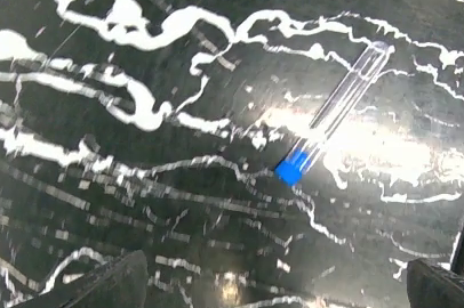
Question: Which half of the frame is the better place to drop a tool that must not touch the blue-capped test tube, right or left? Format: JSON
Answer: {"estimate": "left"}

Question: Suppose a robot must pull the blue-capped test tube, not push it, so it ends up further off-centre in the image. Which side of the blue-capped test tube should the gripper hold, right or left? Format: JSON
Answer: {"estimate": "right"}

